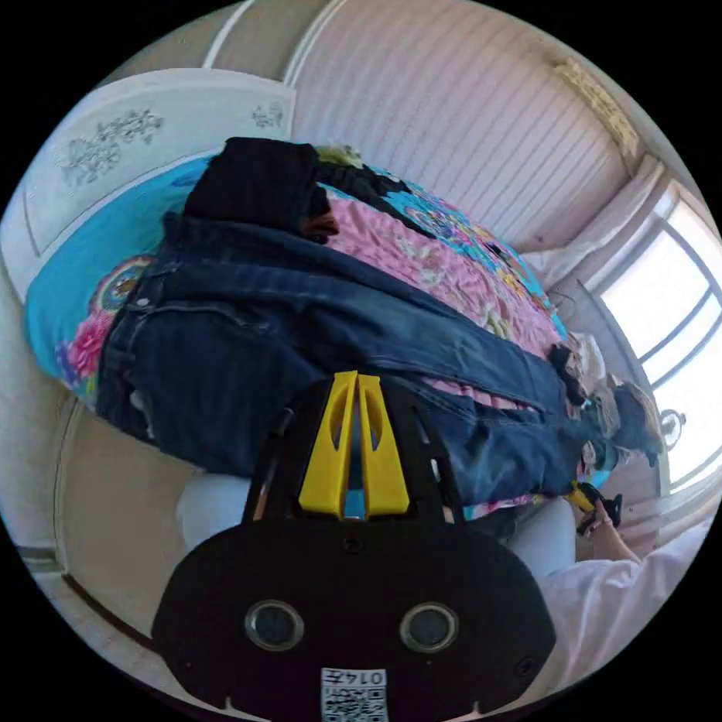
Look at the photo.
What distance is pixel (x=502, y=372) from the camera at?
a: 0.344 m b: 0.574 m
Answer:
b
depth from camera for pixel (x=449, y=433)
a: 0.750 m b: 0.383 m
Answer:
b
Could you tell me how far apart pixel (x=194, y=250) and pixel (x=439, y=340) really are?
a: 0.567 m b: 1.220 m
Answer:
a
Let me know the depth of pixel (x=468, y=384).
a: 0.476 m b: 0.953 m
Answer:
a
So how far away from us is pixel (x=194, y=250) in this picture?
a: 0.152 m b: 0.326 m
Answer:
b
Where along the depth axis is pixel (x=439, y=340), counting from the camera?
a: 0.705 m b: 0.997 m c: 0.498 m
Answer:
c
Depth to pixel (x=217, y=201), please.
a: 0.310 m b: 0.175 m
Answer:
a
